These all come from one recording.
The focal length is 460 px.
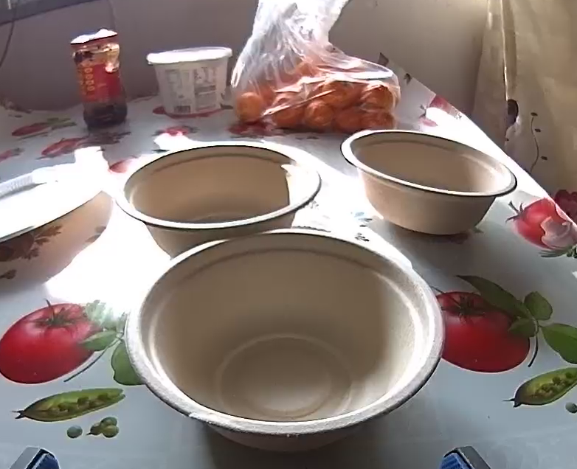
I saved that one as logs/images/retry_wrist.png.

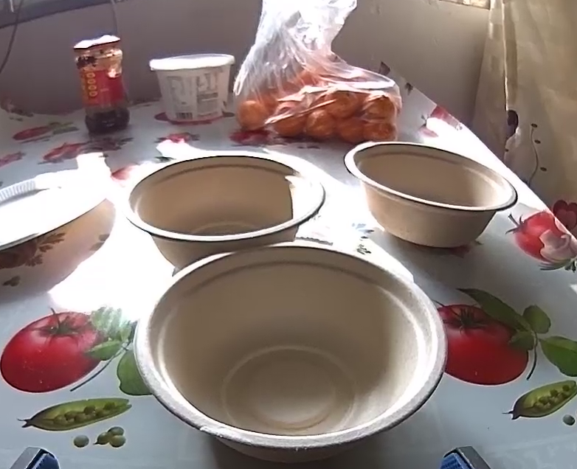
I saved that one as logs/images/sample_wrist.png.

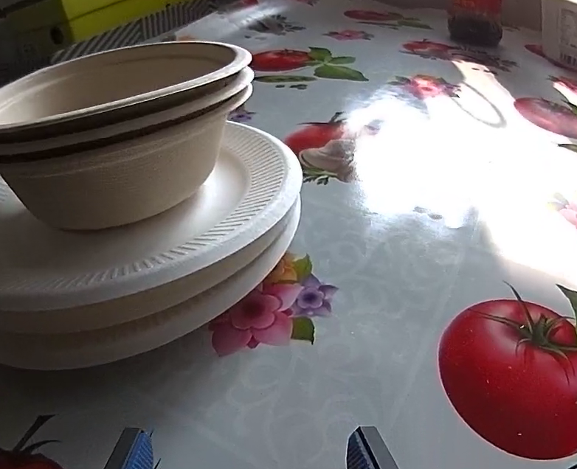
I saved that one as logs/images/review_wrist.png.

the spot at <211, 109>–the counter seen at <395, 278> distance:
0.096 m.
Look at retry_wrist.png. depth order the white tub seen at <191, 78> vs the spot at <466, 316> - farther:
The white tub seen at <191, 78>.
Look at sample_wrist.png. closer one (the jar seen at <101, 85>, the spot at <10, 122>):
The jar seen at <101, 85>.
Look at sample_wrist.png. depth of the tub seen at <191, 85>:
0.590 m.
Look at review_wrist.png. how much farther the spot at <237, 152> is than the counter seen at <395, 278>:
0.056 m.
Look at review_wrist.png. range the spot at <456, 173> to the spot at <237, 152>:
0.119 m.
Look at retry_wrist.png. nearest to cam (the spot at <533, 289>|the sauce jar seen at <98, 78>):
The spot at <533, 289>.
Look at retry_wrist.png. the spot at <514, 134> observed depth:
0.583 m.
